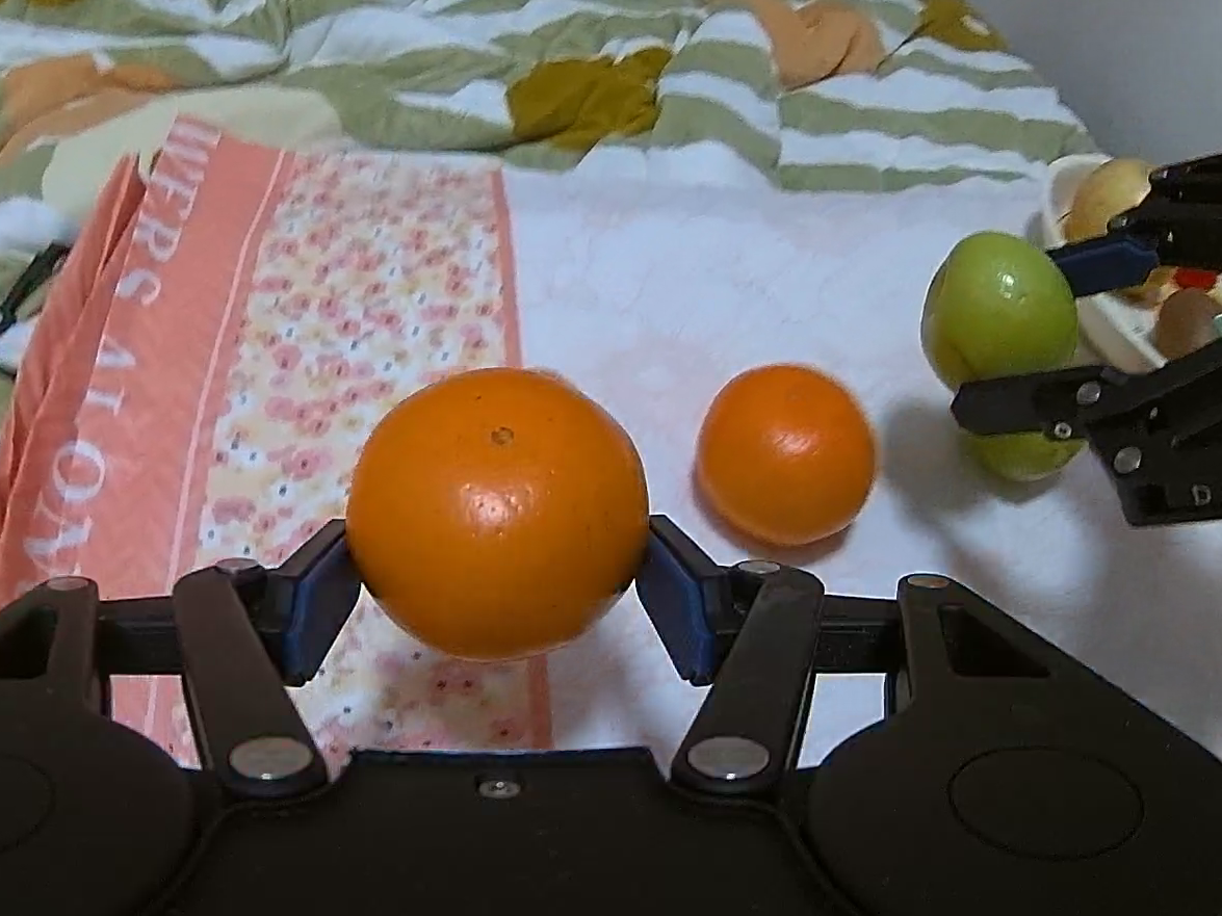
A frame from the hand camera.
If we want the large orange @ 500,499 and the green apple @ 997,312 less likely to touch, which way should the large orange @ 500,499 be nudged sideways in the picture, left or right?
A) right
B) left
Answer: B)
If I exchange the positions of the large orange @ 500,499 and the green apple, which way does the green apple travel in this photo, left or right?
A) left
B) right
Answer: A)
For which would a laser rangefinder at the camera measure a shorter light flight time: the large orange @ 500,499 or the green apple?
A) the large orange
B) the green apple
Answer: A)
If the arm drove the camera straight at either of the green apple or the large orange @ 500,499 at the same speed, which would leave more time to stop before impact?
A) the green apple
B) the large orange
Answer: A)
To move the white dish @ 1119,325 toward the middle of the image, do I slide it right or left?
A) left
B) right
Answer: A)
